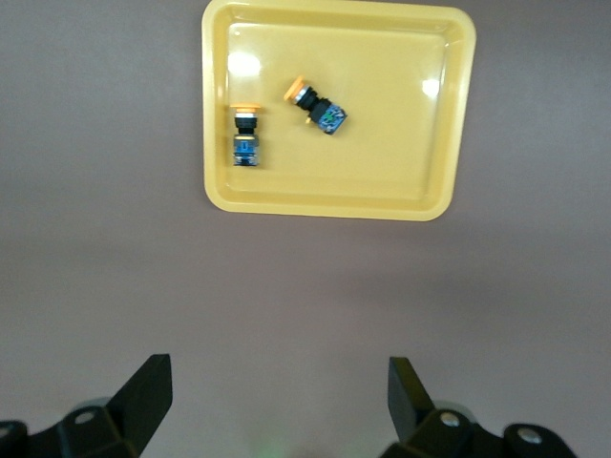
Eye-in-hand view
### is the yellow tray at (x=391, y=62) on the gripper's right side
yes

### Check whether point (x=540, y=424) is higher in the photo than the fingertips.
no

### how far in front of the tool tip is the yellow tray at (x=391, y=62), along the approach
344 millimeters

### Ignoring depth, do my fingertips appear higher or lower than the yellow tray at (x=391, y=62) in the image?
lower

